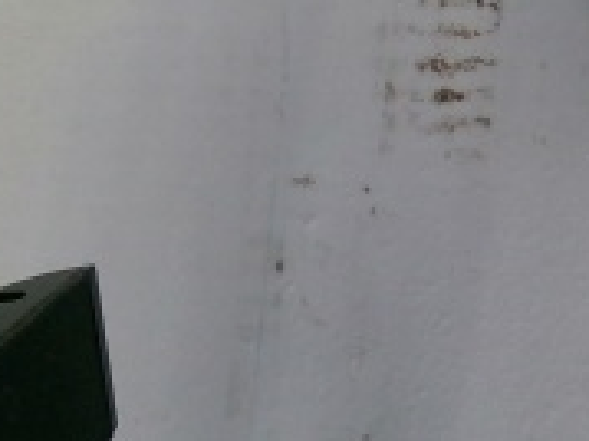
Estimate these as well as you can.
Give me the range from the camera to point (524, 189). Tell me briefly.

0.249 metres from the camera.

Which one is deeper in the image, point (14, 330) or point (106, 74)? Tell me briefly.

I'd go with point (106, 74).

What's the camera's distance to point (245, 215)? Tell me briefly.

0.266 metres.

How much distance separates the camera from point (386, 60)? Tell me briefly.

Looks like 0.264 metres.

